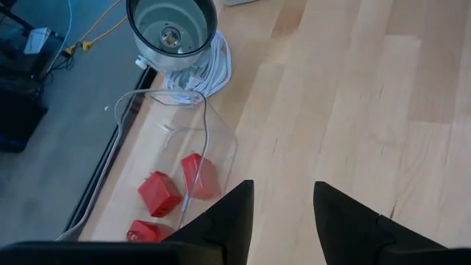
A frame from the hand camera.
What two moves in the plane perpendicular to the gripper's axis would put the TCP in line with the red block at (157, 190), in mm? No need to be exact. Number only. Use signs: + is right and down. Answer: -165, 142
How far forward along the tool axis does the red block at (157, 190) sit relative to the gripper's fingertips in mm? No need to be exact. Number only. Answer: 250
